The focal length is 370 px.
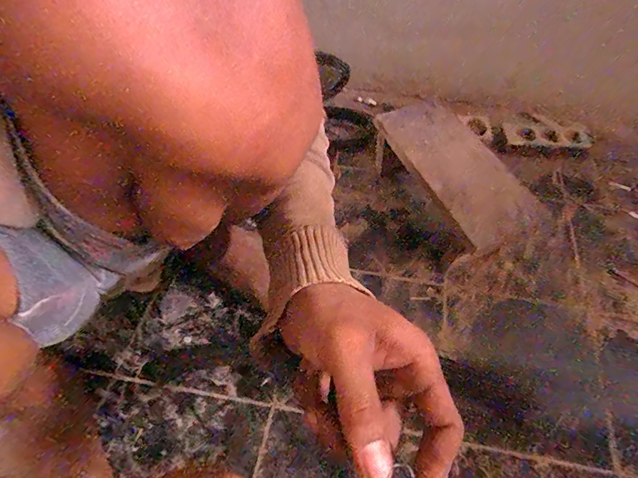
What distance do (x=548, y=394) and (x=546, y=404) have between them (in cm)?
1.4

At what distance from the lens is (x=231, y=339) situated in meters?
0.490

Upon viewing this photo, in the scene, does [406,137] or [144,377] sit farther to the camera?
[406,137]

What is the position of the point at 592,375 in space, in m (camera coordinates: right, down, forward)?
(0.371, 0.184, 0.479)

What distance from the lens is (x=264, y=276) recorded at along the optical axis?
0.497 metres

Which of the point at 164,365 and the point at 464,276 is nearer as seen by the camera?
the point at 164,365

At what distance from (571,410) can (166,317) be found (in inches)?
21.93

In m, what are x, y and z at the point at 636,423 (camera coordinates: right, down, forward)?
(0.400, 0.232, 0.440)

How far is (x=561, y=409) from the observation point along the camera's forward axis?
1.599ft

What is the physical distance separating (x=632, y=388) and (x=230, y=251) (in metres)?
0.554

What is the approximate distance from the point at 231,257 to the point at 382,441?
1.218ft

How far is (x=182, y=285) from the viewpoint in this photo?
523mm

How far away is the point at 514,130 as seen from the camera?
59.8 centimetres

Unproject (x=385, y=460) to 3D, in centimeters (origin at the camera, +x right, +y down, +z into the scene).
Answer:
(3.2, 10.5, 17.5)

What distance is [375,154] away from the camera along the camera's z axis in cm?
60.0

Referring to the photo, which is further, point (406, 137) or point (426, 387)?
point (406, 137)

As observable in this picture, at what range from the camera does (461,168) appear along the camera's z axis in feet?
1.658

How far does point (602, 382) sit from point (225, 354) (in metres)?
0.498

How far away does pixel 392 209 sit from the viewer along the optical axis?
0.612 meters

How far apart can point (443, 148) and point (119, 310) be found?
491 millimetres

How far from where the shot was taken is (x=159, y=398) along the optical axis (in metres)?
0.459
